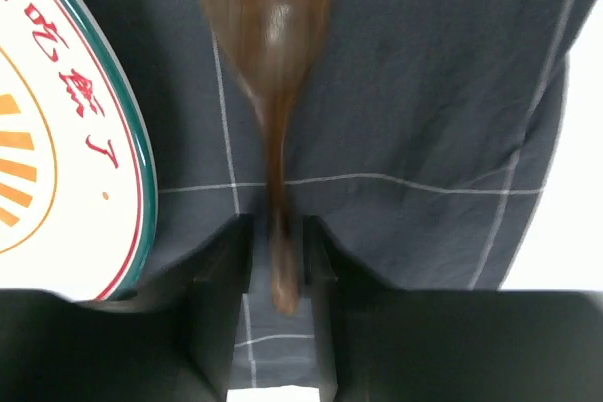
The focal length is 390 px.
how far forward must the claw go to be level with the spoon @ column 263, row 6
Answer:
0.8in
